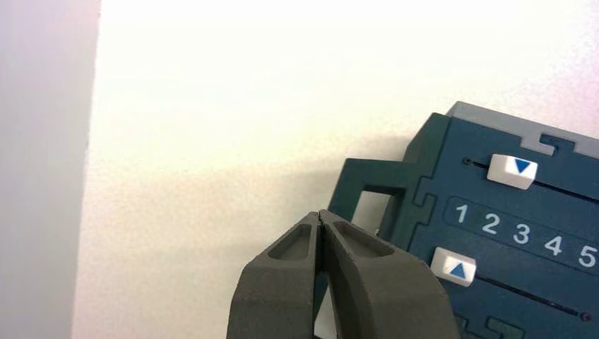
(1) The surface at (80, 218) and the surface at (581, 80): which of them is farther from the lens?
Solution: The surface at (80, 218), it's more distant.
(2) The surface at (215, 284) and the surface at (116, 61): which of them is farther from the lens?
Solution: The surface at (116, 61), it's more distant.
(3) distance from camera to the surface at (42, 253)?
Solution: Looks like 27.2 cm.
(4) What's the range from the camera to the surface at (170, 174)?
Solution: Roughly 27.9 cm from the viewpoint.
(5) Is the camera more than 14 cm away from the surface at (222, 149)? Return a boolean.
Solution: True
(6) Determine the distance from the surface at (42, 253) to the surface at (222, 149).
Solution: I get 18.7 cm.
